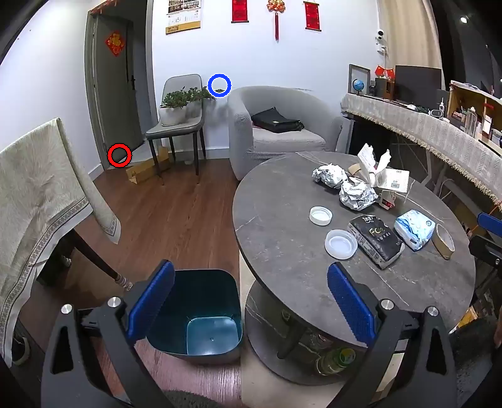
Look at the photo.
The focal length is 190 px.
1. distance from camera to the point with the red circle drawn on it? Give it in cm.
199.7 cm
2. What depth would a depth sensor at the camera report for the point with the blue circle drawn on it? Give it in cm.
138.8 cm
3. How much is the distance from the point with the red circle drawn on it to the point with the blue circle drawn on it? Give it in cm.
158.6 cm
